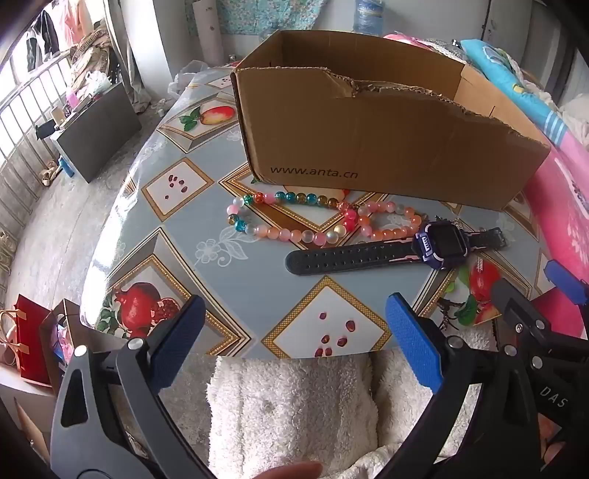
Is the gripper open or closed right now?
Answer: The gripper is open.
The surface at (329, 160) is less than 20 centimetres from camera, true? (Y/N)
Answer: Y.
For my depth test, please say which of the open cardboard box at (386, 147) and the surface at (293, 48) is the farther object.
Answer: The surface at (293, 48).
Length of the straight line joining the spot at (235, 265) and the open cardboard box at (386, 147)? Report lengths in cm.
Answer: 14.9 centimetres.
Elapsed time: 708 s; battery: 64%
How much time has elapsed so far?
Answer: The elapsed time is 708 s.
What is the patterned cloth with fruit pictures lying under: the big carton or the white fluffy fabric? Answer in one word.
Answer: Carton
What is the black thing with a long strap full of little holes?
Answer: It is a wristwatch.
